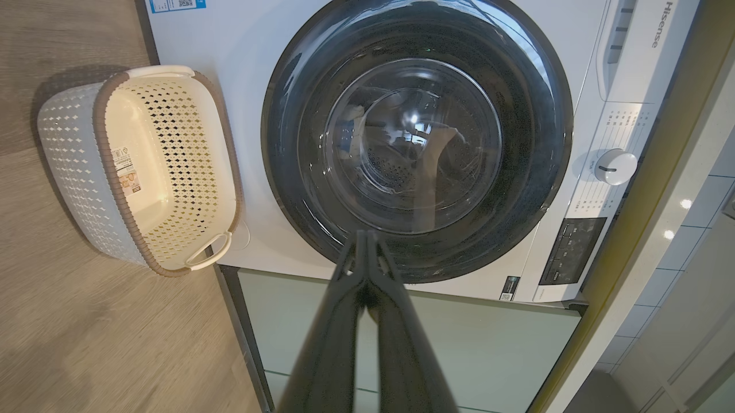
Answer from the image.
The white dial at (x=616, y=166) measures 5 cm across.
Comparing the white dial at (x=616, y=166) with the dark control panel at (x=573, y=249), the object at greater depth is the dark control panel.
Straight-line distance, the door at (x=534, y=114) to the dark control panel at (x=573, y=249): 26 cm.
